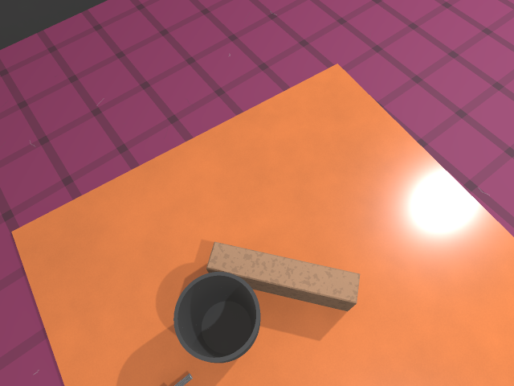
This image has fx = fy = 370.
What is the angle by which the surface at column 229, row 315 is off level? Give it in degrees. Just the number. 0
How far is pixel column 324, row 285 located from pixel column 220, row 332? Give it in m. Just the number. 0.076
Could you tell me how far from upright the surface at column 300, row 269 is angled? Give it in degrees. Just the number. 90
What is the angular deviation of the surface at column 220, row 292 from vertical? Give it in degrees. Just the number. 8
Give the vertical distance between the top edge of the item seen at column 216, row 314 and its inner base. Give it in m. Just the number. 0.050
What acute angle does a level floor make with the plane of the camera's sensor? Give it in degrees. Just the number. 27
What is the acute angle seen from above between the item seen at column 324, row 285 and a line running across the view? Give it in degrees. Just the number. 13
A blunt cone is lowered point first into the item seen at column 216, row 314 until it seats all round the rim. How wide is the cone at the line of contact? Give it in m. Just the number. 0.043
